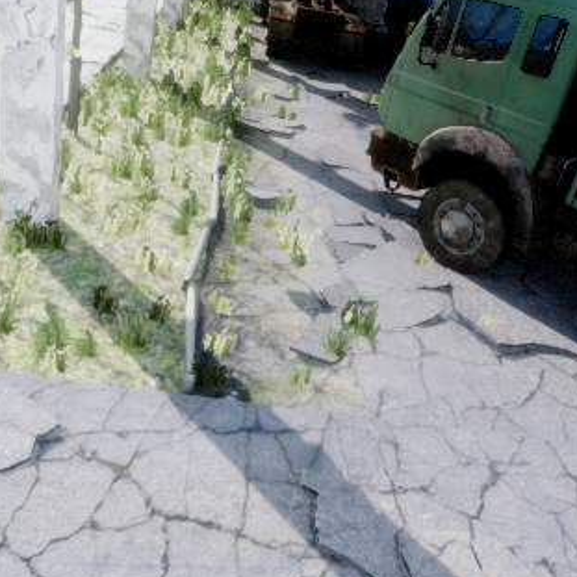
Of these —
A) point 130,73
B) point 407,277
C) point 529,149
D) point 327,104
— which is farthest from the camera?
point 327,104

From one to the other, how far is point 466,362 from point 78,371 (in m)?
3.88

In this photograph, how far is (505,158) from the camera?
272 inches

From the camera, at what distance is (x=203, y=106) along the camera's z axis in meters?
11.9

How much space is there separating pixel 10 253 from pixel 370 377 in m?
4.06

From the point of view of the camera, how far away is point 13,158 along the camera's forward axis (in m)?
6.53

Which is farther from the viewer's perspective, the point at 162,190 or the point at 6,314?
the point at 162,190

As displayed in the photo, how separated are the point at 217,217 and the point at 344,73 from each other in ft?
35.2

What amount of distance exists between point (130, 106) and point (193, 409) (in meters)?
7.65

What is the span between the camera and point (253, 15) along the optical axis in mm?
22076

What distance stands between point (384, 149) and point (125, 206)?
365 cm

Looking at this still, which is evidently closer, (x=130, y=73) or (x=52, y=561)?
(x=52, y=561)

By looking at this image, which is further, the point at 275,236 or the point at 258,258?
the point at 275,236

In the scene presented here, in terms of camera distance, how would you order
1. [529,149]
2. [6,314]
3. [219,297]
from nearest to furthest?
[6,314], [219,297], [529,149]

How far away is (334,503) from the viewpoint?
4.70 m

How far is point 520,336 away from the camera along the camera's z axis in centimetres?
697

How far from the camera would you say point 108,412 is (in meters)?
5.01

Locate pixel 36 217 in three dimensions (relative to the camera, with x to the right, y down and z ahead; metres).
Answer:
(-3.05, -0.88, 6.98)

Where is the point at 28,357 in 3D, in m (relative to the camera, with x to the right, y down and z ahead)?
(-2.30, 0.57, 5.31)

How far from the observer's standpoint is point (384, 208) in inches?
369

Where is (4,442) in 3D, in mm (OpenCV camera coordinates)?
(-2100, 1092, 4540)

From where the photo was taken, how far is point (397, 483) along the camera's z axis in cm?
505

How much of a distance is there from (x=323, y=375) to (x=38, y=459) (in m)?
2.60
